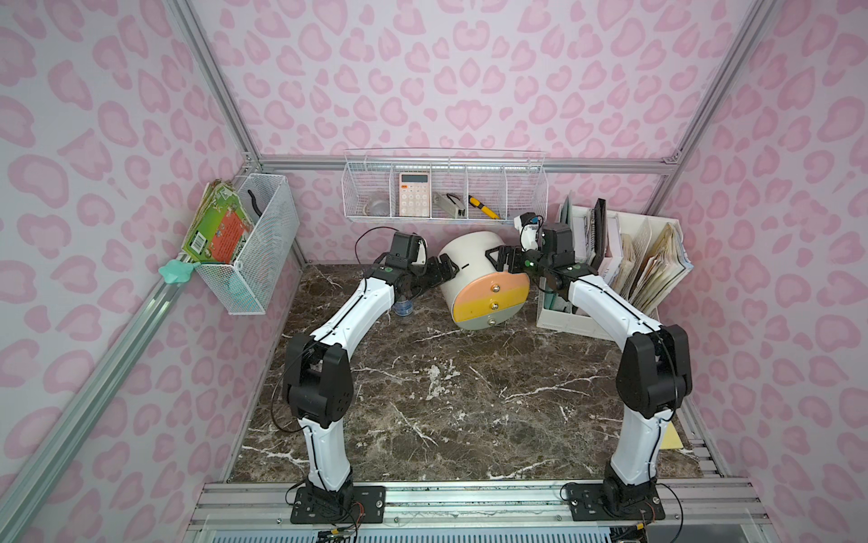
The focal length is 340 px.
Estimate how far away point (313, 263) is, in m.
1.262
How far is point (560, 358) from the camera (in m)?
0.984
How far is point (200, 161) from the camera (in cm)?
77.9
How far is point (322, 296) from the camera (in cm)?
114.2
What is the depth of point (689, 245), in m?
0.959
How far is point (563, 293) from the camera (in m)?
0.696
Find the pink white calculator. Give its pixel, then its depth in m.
(413, 187), 0.966 m
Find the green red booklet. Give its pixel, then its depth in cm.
(220, 226), 74.5 cm
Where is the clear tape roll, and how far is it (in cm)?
(381, 207), 99.8 cm
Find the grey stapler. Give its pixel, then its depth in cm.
(448, 202), 102.2 cm
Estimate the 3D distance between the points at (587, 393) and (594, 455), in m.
0.156
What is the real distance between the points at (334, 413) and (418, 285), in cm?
34.8
